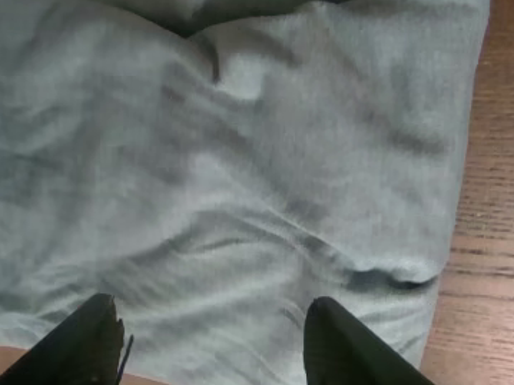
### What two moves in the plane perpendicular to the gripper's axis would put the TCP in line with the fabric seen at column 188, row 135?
left 0.9 centimetres and up 0.3 centimetres

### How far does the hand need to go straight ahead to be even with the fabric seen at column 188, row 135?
8.8 centimetres

